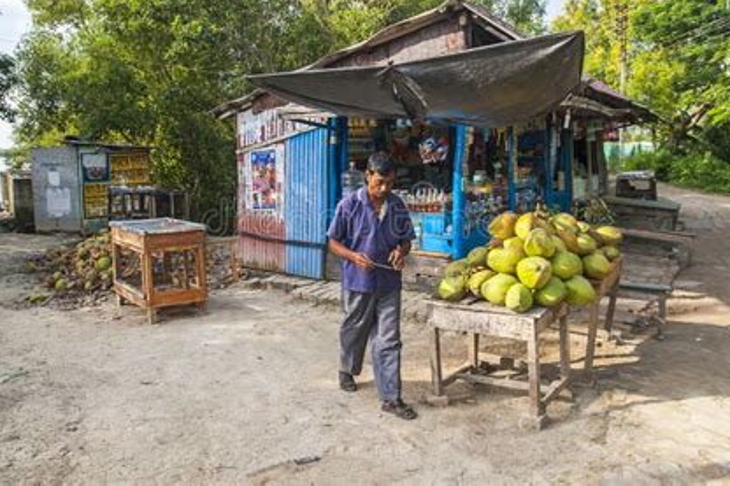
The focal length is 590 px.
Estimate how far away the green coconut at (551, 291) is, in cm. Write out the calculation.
Edge pixels: (539, 305), (563, 282)
Actual size: about 22.2 cm
Size in pixels = sqrt((563 - 539)^2 + (305 - 282)^2) = 33 px
Distance from the camera = focal length * actual size / size in pixels = 590 * 22.2 / 33 = 396.9 cm
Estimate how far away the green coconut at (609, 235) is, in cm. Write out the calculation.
Edge pixels: (594, 234), (622, 234)
Actual size: about 23.8 cm
Size in pixels = 622 - 594 = 28 px
Distance from the camera = focal length * actual size / size in pixels = 590 * 23.8 / 28 = 501.5 cm
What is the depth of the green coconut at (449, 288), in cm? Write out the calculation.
Edge pixels: (437, 288), (466, 288)
Actual size: about 20.3 cm
Size in pixels = 466 - 437 = 29 px
Distance from the camera = focal length * actual size / size in pixels = 590 * 20.3 / 29 = 413.0 cm
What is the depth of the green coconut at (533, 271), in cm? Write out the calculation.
Edge pixels: (515, 272), (552, 272)
Actual size: about 23.7 cm
Size in pixels = 552 - 515 = 37 px
Distance from the camera = focal length * actual size / size in pixels = 590 * 23.7 / 37 = 377.9 cm
